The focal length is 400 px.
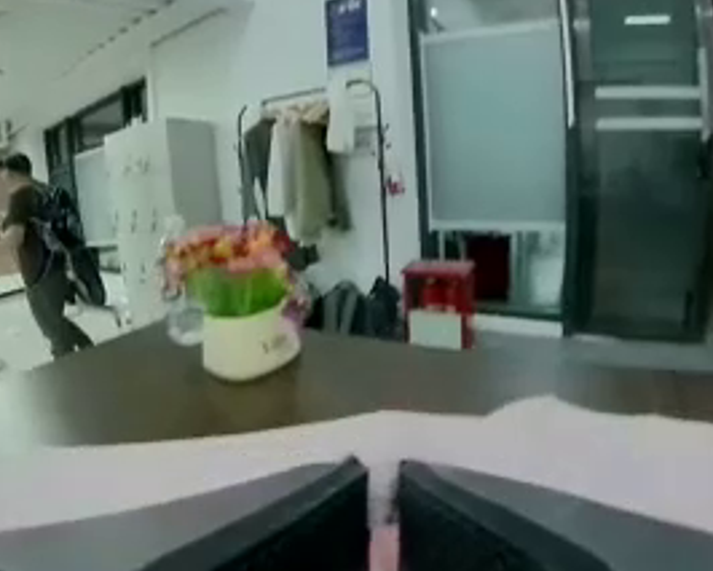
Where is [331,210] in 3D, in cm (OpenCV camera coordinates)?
(-14.8, -43.1, 230.0)

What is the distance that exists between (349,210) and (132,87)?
10.931ft

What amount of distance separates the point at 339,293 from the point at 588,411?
1808 mm

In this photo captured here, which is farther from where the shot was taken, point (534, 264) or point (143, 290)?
point (143, 290)

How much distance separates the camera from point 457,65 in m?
2.267

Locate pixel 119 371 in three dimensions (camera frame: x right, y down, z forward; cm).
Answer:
(-33.1, 12.1, 52.1)

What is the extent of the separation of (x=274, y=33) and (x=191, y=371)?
2684mm

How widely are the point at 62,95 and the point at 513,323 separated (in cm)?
572.2

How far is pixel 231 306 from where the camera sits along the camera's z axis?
49.1cm

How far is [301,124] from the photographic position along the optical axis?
79.19 inches

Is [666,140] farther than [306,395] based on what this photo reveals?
Yes

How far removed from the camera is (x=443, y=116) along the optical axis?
2.398 metres

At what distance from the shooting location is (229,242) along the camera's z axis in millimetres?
483

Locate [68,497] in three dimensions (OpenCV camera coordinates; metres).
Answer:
(-0.234, 0.172, 0.273)

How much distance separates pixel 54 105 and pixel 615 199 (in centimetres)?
634.5

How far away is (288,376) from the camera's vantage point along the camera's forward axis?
0.491 m

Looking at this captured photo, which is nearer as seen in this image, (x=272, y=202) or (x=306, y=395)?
(x=306, y=395)

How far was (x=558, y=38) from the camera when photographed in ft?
6.261

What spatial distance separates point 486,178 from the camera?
2.364 m

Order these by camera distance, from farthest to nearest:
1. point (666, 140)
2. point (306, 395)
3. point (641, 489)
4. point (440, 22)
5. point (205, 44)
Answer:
point (205, 44)
point (440, 22)
point (666, 140)
point (306, 395)
point (641, 489)

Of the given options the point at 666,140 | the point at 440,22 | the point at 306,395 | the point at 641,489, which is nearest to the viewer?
the point at 641,489

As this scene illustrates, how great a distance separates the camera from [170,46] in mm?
3023

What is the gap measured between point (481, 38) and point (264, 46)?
4.794 feet
